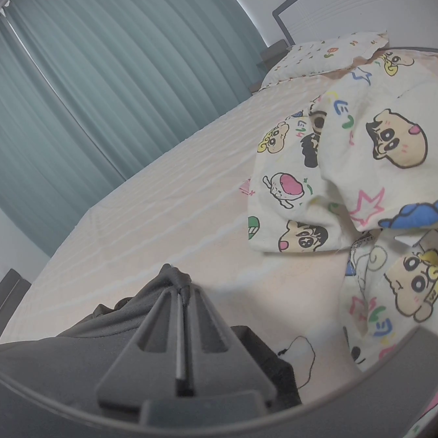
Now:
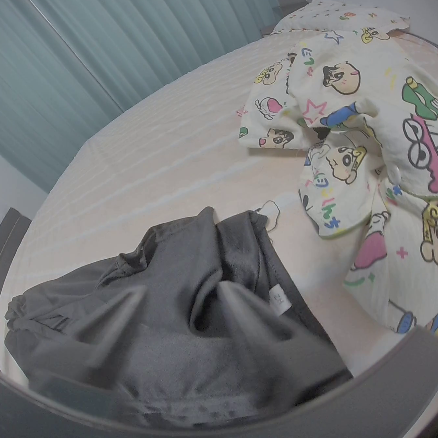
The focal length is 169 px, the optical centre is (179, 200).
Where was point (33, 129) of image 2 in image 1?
[38, 193]
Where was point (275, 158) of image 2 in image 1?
[300, 259]
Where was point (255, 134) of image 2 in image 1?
[270, 227]
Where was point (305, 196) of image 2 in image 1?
[355, 347]
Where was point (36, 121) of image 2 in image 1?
[41, 185]
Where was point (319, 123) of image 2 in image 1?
[377, 225]
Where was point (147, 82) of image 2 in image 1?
[147, 150]
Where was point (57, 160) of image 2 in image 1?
[61, 225]
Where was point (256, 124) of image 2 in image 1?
[269, 211]
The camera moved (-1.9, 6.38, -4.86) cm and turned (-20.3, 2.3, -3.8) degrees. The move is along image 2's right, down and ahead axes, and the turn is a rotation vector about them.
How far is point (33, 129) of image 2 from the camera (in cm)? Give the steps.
Same point in image 1: (38, 193)
Lens distortion: too large to triangulate
Depth by eye ≈ 134.3 cm
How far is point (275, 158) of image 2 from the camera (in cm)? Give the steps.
Same point in image 1: (300, 259)
Lens distortion: too large to triangulate
Depth by eye ≈ 19.1 cm
